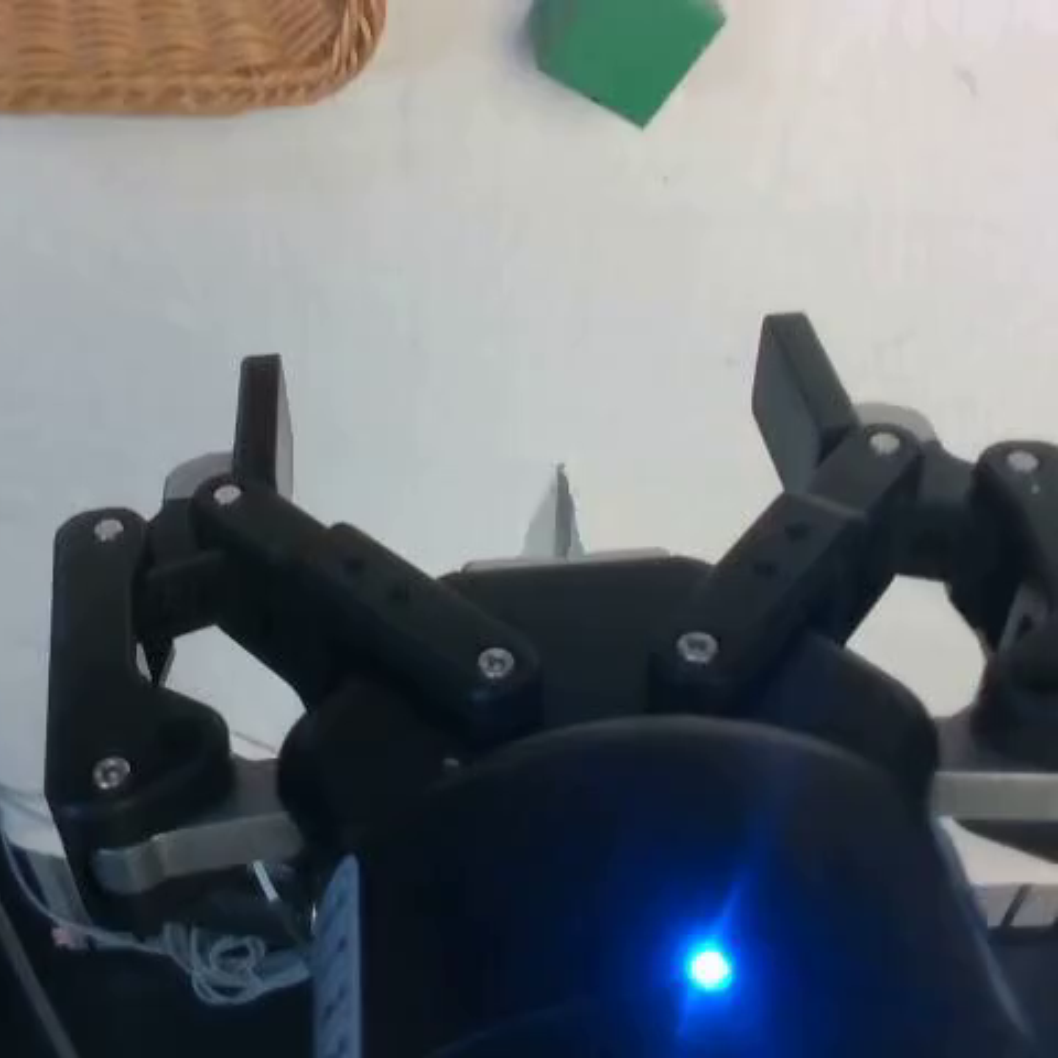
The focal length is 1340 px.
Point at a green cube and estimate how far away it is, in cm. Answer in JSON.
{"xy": [624, 54], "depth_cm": 49.9}
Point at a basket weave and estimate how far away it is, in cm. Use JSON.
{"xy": [31, 56], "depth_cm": 50.0}
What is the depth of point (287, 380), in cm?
67.1
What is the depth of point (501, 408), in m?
0.684
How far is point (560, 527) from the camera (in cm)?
74.4
